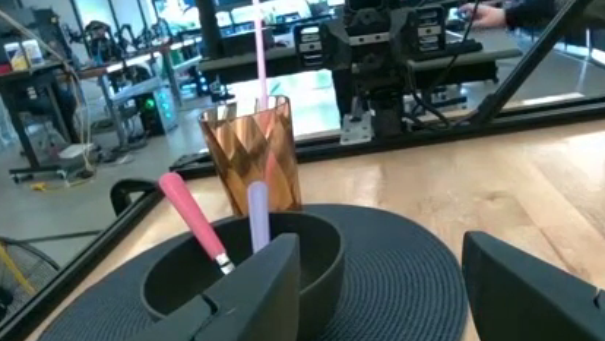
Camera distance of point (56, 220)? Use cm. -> 332
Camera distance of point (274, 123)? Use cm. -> 44
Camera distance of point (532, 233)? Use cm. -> 43
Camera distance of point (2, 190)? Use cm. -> 428
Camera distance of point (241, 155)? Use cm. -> 44
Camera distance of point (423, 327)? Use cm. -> 34
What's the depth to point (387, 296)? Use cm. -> 38
